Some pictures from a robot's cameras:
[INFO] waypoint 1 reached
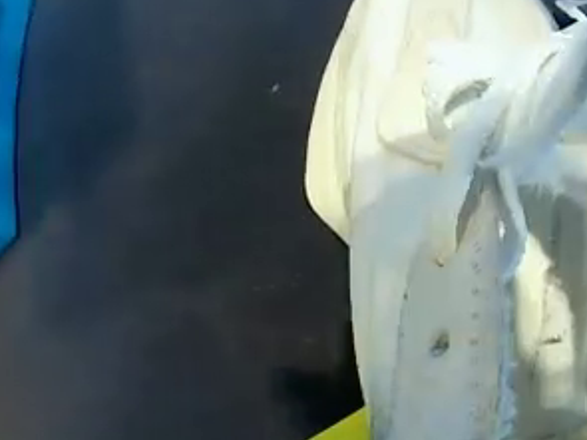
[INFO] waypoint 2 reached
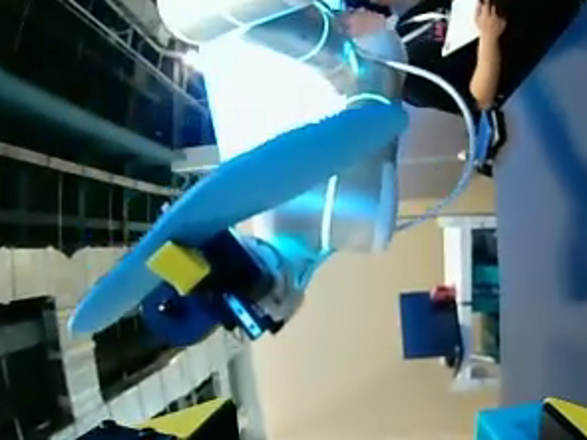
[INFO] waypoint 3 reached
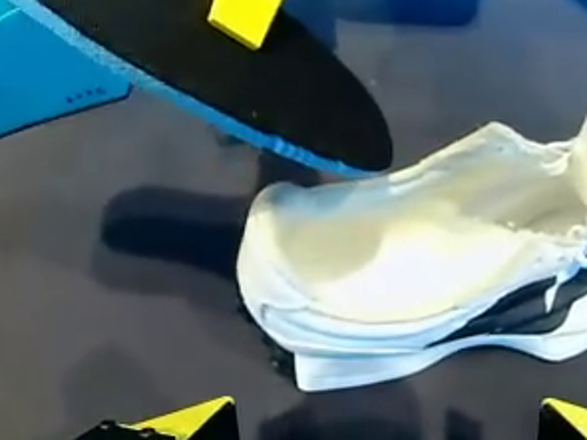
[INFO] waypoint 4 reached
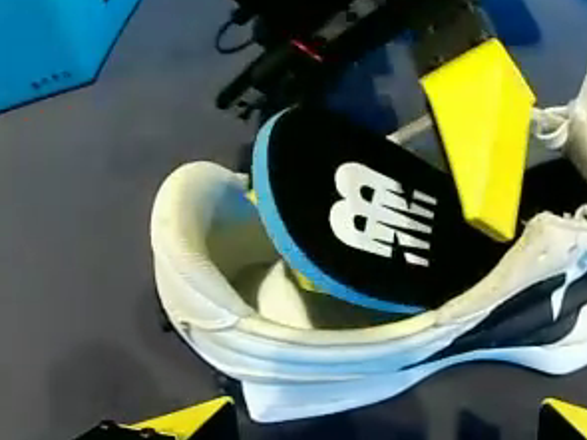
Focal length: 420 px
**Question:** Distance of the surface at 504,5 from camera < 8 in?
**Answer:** no

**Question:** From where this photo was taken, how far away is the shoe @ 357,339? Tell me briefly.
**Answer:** 4.6 in, roughly.

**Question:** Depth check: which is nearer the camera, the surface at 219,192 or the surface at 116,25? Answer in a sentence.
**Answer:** The surface at 219,192 is closest.

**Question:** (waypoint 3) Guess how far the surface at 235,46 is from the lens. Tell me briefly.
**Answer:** Depth: 5.0 in.

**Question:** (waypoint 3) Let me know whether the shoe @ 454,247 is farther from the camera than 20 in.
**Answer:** no

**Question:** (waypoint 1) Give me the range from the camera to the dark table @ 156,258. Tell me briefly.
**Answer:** Roughly 9.8 in.

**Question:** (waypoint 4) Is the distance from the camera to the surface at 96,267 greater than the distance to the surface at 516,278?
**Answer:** yes

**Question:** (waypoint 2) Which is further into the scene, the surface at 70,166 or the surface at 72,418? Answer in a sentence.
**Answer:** That would be the surface at 70,166.

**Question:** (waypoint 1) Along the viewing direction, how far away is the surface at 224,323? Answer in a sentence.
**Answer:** I'd estimate 8.8 in.

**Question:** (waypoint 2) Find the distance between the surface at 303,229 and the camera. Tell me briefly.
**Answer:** Looks like 19.8 in.

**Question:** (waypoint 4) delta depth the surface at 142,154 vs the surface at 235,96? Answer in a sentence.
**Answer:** My estimate is 4.8 in.

